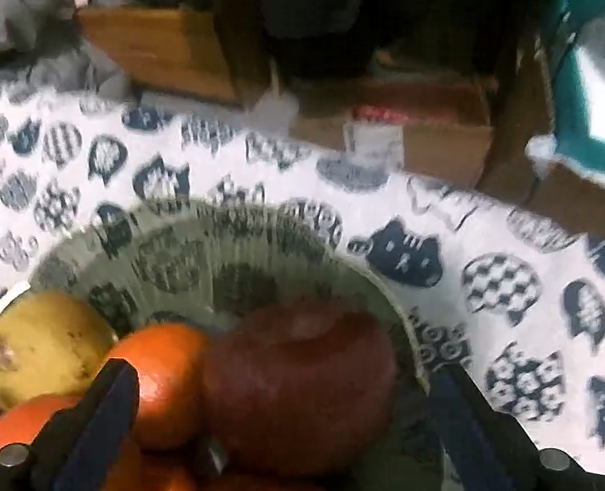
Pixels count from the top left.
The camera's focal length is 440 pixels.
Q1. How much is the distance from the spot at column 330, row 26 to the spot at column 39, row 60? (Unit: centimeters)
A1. It comes to 55.7 cm.

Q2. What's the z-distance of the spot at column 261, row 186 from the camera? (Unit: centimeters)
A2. 24.6 cm.

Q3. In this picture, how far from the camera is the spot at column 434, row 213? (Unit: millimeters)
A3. Maybe 225 mm.

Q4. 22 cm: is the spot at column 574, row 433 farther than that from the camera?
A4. no

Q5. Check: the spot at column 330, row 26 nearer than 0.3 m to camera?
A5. no

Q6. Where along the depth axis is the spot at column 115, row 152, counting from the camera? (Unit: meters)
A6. Approximately 0.270 m.

